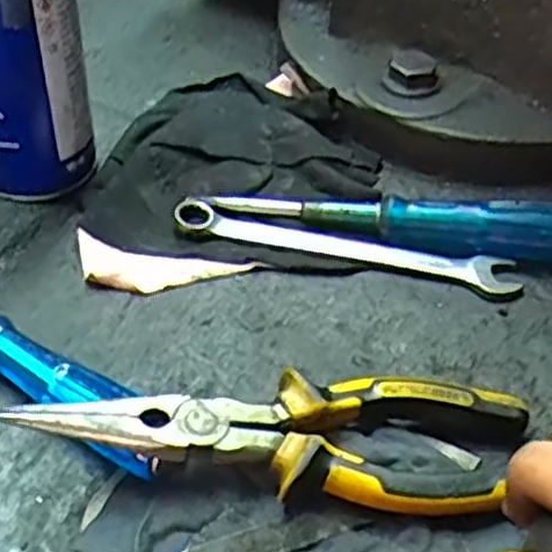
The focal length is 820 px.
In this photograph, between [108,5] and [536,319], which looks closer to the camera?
[536,319]

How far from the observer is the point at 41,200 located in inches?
16.82

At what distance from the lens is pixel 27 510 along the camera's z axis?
304 mm

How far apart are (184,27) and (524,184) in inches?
10.47

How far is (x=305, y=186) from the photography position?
422 mm

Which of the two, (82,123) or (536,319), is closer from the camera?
(536,319)

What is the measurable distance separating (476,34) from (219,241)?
17.9cm

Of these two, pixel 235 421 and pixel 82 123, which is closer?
pixel 235 421

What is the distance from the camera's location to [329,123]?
1.494 feet

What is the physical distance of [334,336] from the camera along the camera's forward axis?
37.0cm

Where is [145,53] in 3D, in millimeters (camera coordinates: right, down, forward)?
(-86, -146, 552)

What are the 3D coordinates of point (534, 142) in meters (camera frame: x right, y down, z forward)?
(0.133, -0.069, 0.429)

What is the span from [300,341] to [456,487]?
10.4 cm

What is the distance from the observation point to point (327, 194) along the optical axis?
418mm

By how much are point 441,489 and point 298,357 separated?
96 millimetres

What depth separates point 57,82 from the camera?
39.0 cm

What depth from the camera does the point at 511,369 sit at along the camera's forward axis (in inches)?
14.14

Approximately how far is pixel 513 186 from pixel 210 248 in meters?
0.169

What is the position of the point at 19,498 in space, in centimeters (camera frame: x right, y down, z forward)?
(-9.8, 8.5, 30.8)

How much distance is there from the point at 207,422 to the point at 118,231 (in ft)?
0.488

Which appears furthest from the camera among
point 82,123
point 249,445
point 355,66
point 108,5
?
point 108,5

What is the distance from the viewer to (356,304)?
383 millimetres

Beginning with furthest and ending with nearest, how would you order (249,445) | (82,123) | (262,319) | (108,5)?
(108,5) > (82,123) > (262,319) > (249,445)
